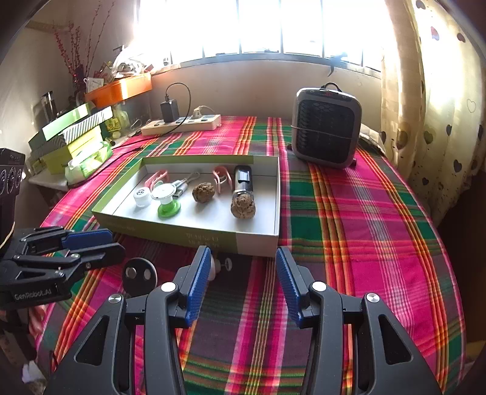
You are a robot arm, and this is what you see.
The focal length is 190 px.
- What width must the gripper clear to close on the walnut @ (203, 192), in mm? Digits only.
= 30
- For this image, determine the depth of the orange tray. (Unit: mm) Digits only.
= 445
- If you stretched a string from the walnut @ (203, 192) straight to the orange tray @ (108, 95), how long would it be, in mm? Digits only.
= 592
